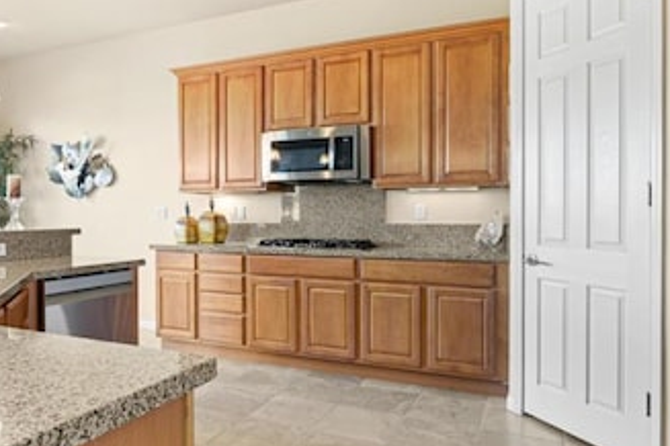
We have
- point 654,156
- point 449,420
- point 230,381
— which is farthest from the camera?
point 230,381

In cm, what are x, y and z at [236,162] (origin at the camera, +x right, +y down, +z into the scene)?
(-81, -49, 450)

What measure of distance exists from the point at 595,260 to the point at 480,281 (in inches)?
33.4

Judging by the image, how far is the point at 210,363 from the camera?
106 centimetres

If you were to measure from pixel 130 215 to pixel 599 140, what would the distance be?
4161mm

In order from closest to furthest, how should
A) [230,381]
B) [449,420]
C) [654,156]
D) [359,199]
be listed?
[654,156]
[449,420]
[230,381]
[359,199]

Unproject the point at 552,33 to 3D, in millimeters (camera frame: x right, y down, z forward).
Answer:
(1084, -960, 2938)

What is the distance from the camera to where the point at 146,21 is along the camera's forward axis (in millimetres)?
4999

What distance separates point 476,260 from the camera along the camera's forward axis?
349cm

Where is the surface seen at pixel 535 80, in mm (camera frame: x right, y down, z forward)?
(1032, -744, 3024)

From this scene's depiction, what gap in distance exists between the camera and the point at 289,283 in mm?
4038

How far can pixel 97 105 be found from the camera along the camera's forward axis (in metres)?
5.50

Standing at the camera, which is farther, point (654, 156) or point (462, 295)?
point (462, 295)

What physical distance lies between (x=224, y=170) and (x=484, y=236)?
6.85 ft

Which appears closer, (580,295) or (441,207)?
(580,295)

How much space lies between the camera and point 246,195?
4825 millimetres

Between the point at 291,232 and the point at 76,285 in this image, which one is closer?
the point at 76,285

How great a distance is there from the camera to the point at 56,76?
574cm

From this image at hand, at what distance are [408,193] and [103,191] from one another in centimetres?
310

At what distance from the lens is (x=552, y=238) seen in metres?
2.96

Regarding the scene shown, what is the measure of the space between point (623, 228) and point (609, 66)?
2.40ft

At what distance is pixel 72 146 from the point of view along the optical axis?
18.2 ft

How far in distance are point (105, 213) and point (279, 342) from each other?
8.32 feet
